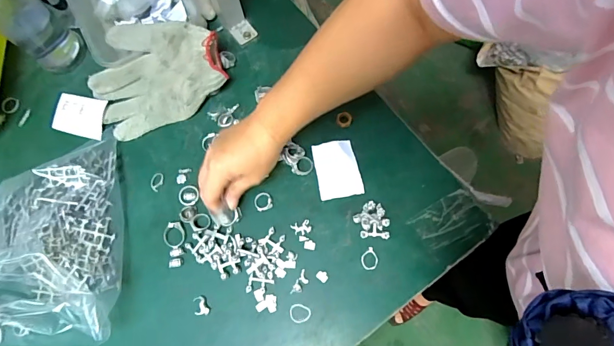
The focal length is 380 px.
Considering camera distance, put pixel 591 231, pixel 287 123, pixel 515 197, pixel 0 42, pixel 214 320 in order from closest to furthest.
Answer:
pixel 591 231 < pixel 287 123 < pixel 214 320 < pixel 0 42 < pixel 515 197

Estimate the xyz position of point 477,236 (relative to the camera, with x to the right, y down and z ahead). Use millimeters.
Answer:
(201, 75, 445)

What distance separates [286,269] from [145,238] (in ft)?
0.588

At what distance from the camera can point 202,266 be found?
0.445 meters

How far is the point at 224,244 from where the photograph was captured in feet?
1.468

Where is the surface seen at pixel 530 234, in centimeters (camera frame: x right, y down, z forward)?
(24.1, 6.7, 40.8)

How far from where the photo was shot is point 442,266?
0.437 m

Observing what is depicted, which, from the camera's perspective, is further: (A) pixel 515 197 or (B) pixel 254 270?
(A) pixel 515 197

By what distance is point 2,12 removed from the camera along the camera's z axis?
462 mm

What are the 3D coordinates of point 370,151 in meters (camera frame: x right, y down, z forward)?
(0.081, -0.027, 0.481)

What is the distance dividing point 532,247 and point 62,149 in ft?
1.903

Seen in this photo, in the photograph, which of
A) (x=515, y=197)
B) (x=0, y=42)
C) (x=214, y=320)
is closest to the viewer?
(x=214, y=320)

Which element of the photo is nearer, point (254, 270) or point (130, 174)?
point (254, 270)

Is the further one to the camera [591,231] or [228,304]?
[228,304]

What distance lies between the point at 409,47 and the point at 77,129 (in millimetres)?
444

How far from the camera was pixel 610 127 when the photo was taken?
17.5 cm

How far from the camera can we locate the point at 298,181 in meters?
0.474

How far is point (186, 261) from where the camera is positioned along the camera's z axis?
17.68 inches

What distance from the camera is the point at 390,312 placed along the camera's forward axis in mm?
426

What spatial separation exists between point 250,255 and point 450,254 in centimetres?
23.2

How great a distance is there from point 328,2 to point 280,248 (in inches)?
48.10

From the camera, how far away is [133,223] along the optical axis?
47.3 cm

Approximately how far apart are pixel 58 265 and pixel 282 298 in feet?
0.859
